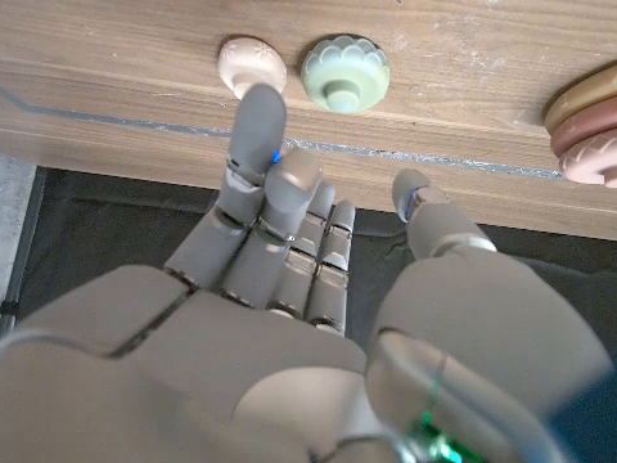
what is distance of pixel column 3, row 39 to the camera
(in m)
About 0.233 m.
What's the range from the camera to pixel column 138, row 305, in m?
About 0.065 m.
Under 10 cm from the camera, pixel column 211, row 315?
Yes.
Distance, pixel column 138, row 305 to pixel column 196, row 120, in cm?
About 29.9 cm.
